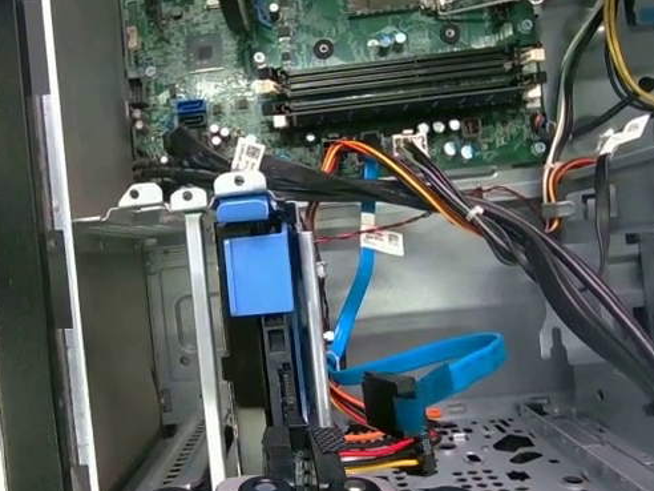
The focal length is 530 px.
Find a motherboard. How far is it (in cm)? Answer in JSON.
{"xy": [294, 37], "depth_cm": 31.8}
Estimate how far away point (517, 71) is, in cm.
30.1
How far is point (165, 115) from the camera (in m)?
0.32
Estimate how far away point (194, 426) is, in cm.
30.4
